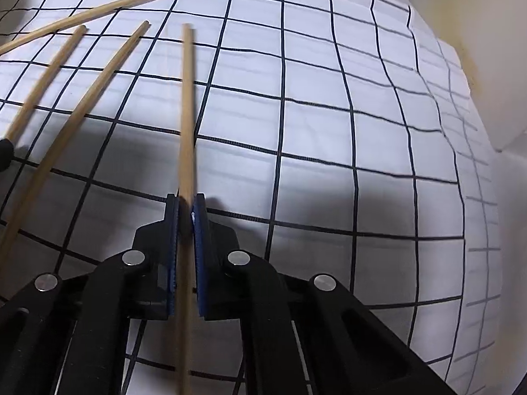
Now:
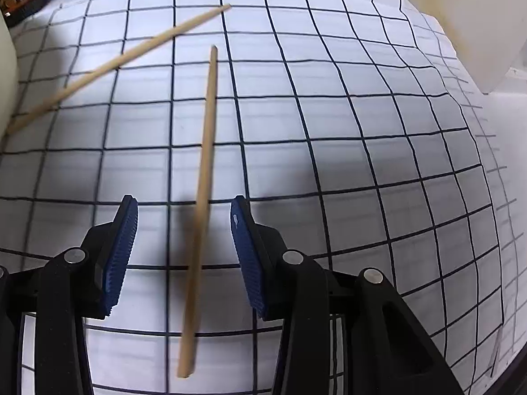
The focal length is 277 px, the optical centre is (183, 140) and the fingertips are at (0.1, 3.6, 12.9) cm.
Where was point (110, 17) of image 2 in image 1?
out of view
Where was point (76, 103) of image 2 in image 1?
[8, 58]
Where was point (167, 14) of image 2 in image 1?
out of view
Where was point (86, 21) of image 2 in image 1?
out of view
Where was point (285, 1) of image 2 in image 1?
out of view
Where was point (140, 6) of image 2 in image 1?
out of view
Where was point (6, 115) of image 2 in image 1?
out of view
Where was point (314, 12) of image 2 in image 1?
[288, 5]
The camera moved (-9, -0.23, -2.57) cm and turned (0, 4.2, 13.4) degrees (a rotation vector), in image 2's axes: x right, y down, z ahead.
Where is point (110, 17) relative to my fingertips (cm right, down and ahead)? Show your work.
Same point in image 1: out of view, so can't triangulate
Depth by eye ≈ 25.6 cm
Right of the camera ≈ -7.5 cm
Down from the camera ≈ -12.6 cm
From the fingertips = (right, down, depth) − fingertips = (-7.5, -12.6, 25.6) − (0.1, 3.6, 12.9) = (-7.6, -16.2, 12.7) cm
If I closed now, would that point be between the fingertips? no
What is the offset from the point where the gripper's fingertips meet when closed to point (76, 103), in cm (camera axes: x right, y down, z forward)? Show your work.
Same point in image 1: (8, 58)
Lens distortion: too large to triangulate
Depth by eye ≈ 21.0 cm
Right of the camera ≈ -8.6 cm
Down from the camera ≈ -3.0 cm
From the fingertips = (right, down, depth) − fingertips = (-8.6, -3.0, 21.0) − (0.1, 3.6, 12.9) = (-8.7, -6.6, 8.1) cm
If I closed now, would that point be between the fingertips? no
